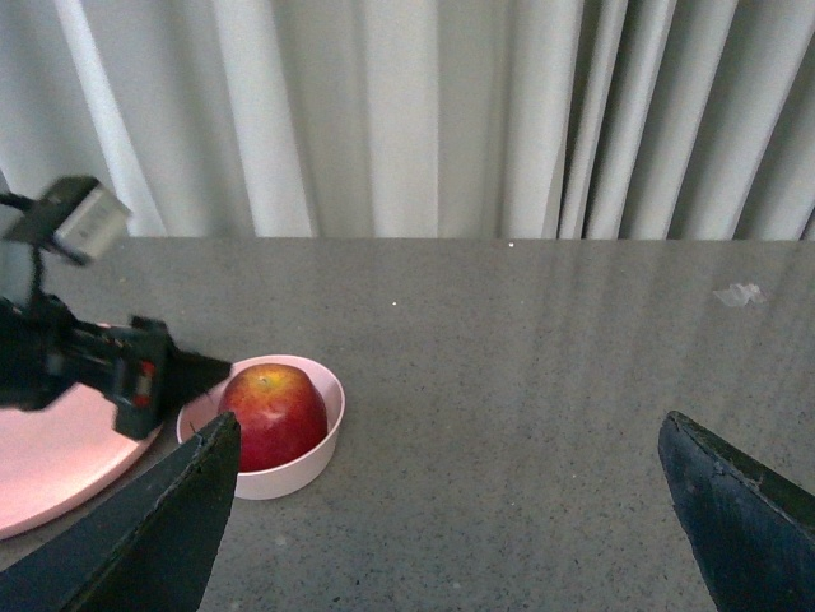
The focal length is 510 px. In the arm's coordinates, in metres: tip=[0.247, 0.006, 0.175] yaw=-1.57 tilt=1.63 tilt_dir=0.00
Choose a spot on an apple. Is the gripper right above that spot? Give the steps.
Apple: pixel (270, 413)
Going straight down, the gripper lands: below the image
Gap right in the image ≈ -0.103 m
Gap up in the image ≈ 0.190 m
Image right, in the arm's axes = (cos(yaw), sin(yaw)) = (cos(-1.57), sin(-1.57)) = (0.001, -1.000)
Image up, in the arm's axes = (-sin(yaw), cos(yaw)) = (1.000, 0.001)
Move = gap right * image right + gap up * image up = -0.103 * (0.001, -1.000) + 0.190 * (1.000, 0.001) = (0.190, 0.103) m
Goal = tip + move = (0.247, 0.006) + (0.190, 0.103) = (0.437, 0.109) m
Length of the move = sqrt(0.190^2 + 0.103^2) = 0.216 m
Lined up (within 0.02 m)? 0.216 >= 0.02, so no
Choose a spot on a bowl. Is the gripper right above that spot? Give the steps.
Bowl: pixel (287, 478)
Going straight down, the gripper lands: below the image
Gap right in the image ≈ -0.096 m
Gap up in the image ≈ 0.178 m
Image right, in the arm's axes = (cos(yaw), sin(yaw)) = (cos(-1.57), sin(-1.57)) = (0.001, -1.000)
Image up, in the arm's axes = (-sin(yaw), cos(yaw)) = (1.000, 0.001)
Move = gap right * image right + gap up * image up = -0.096 * (0.001, -1.000) + 0.178 * (1.000, 0.001) = (0.178, 0.096) m
Goal = tip + move = (0.247, 0.006) + (0.178, 0.096) = (0.425, 0.102) m
Length of the move = sqrt(0.178^2 + 0.096^2) = 0.202 m
Lined up (within 0.02 m)? 0.202 >= 0.02, so no
